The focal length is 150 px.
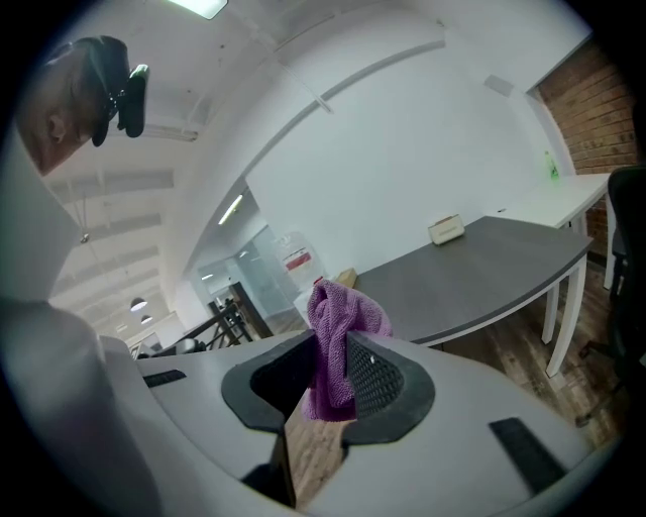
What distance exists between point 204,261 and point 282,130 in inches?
167.74

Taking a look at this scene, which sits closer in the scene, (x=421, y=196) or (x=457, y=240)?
(x=457, y=240)

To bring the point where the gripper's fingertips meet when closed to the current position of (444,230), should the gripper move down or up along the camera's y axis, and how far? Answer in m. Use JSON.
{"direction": "up", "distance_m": 0.193}

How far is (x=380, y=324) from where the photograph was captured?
0.110 m

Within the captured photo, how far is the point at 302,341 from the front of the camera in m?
0.087

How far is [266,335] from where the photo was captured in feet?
6.826

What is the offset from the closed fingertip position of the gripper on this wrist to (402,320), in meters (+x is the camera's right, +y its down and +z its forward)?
(0.256, 0.169, 0.355)

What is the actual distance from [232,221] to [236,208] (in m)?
0.453

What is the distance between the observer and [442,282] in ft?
1.656

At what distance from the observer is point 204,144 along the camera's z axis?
1.444 m

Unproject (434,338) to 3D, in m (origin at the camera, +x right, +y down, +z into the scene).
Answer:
(0.284, 0.224, 0.328)

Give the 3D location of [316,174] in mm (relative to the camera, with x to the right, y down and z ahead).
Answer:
(-93, -630, 1102)

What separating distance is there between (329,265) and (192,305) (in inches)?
168.54

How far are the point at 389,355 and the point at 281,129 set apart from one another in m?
1.562

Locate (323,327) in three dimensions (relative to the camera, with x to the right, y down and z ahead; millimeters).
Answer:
(-3, 51, 102)

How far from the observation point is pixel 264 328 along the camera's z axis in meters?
2.108

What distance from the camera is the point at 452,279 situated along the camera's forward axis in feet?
1.568

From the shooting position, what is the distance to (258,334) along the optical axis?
80.91 inches

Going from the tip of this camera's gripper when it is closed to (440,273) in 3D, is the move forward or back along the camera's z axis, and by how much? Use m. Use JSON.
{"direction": "forward", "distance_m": 0.458}

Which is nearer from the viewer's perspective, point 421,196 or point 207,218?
point 421,196

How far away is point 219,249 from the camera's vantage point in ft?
13.122

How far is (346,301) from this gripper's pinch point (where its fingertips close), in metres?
0.028

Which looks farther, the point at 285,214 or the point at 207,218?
the point at 207,218

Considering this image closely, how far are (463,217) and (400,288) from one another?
71.6cm

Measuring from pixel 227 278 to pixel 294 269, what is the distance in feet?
14.109

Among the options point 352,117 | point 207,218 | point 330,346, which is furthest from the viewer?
point 207,218

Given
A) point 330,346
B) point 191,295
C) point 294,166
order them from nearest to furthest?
point 330,346 < point 294,166 < point 191,295
